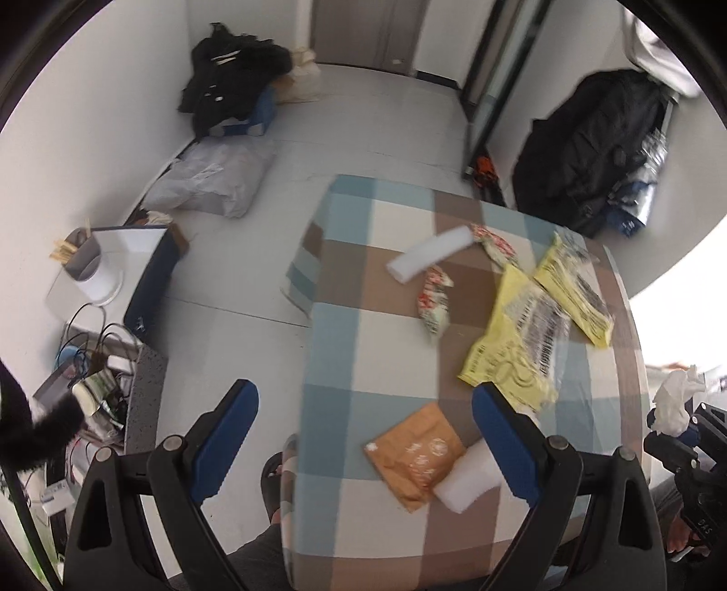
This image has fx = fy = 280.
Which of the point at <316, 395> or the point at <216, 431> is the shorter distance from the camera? point at <216, 431>
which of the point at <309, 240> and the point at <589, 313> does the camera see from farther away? point at <309, 240>
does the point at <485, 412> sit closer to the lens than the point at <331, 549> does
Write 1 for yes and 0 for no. 1
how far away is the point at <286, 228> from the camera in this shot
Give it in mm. 777
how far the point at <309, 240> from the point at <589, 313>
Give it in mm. 391
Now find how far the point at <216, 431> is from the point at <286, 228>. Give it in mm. 777
